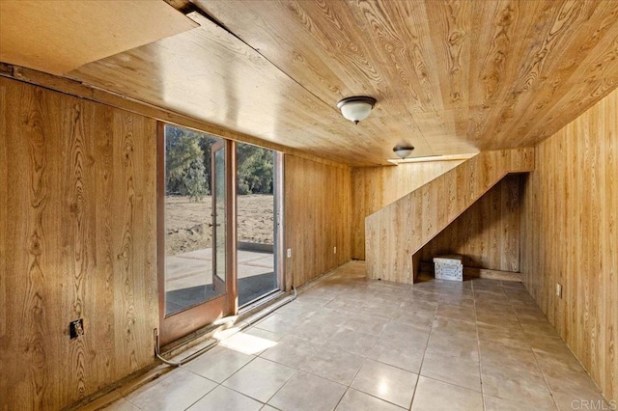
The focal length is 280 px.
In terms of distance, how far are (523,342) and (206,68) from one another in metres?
3.45

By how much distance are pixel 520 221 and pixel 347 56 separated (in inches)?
177

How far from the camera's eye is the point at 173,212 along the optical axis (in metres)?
2.57

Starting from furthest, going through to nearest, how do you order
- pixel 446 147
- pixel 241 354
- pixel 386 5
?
pixel 446 147
pixel 241 354
pixel 386 5

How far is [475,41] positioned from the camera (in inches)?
51.1

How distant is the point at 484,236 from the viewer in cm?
486

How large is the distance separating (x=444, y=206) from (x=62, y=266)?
4.36m

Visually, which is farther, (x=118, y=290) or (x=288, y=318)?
(x=288, y=318)

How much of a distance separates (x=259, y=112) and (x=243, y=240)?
21.8 ft

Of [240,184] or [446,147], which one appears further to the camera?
[240,184]

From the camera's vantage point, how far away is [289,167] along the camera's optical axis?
158 inches

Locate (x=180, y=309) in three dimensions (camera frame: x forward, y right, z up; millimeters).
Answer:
(2623, -1225, -986)

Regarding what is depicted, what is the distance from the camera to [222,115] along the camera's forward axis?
8.03 feet

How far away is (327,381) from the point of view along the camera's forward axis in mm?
2029

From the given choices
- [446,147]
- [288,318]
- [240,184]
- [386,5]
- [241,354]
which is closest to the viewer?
[386,5]

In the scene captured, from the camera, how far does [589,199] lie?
2141 mm

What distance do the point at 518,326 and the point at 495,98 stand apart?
7.73 ft

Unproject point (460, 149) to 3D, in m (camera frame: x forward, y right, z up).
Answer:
(4.03, 2.21, 0.82)

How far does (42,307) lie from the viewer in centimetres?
163

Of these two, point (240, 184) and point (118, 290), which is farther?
point (240, 184)

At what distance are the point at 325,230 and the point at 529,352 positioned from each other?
3.22 m

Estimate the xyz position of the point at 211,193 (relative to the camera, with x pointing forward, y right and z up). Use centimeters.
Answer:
(303, -107, 13)

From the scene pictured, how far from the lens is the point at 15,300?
153cm
